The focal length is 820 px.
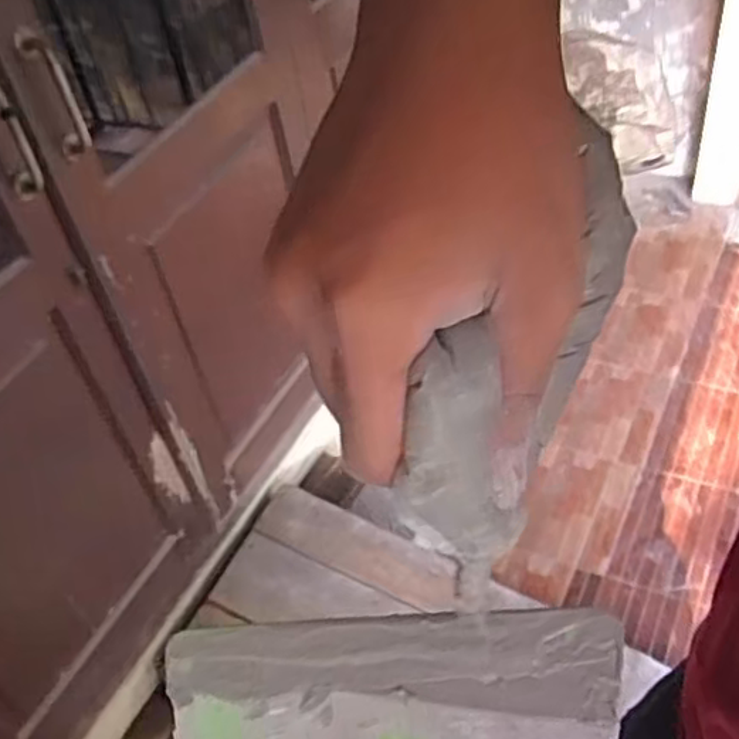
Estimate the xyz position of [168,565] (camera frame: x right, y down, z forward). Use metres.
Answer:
(-0.441, 0.431, 1.773)

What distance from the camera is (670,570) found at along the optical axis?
6.846 ft

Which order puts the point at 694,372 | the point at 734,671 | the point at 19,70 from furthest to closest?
1. the point at 694,372
2. the point at 19,70
3. the point at 734,671

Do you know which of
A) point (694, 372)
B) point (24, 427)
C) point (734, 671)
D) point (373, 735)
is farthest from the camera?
point (694, 372)

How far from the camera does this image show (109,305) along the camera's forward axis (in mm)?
1506

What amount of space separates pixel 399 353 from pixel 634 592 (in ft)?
6.78

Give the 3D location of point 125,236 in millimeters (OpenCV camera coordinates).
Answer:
(-429, -230, 1494)

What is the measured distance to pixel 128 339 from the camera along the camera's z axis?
61.80 inches

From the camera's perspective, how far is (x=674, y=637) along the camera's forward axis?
1.94 metres

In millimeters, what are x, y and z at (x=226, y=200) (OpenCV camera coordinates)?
(-313, -363, 1859)

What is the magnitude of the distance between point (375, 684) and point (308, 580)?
1.69 metres

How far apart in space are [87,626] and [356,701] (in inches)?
60.83

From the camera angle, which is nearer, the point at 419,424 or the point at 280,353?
the point at 419,424

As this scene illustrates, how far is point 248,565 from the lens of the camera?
1.85 meters

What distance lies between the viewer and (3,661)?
147.1cm

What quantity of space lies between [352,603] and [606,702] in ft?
5.46

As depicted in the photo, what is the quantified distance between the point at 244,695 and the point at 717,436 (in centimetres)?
241.7

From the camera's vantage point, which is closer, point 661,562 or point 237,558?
point 237,558

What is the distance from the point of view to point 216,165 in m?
1.80

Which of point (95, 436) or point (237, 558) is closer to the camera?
point (95, 436)

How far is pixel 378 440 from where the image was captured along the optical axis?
202 millimetres

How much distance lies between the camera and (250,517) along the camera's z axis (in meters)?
1.96

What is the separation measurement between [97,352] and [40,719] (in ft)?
2.27
